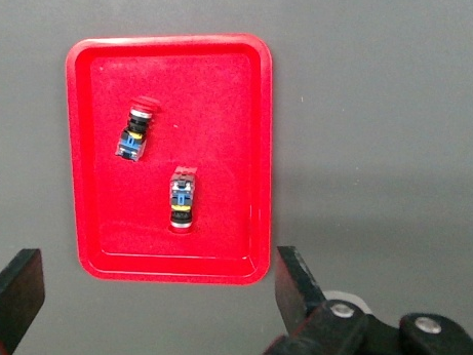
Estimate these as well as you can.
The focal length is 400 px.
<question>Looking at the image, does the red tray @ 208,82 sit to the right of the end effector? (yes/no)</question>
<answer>yes</answer>
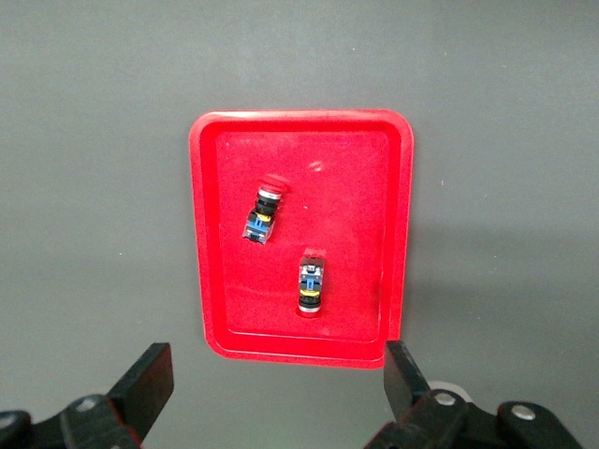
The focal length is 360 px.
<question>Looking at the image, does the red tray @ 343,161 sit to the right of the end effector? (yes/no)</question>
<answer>yes</answer>
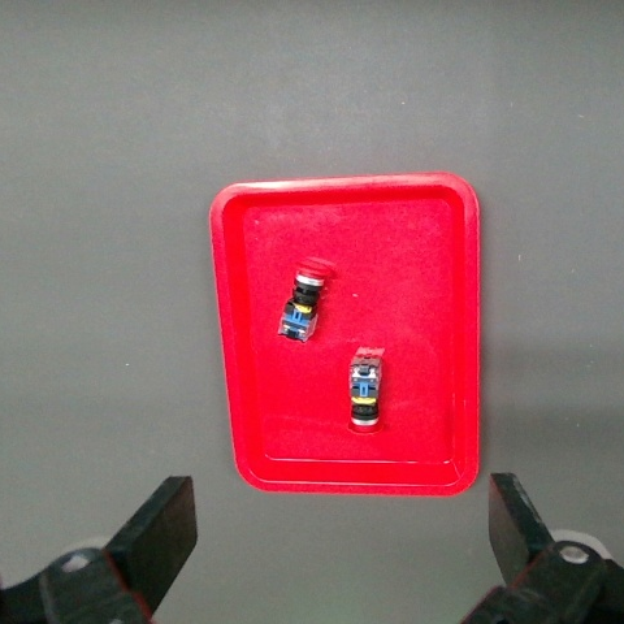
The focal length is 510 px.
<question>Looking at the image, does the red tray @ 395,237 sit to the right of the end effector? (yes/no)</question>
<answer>yes</answer>
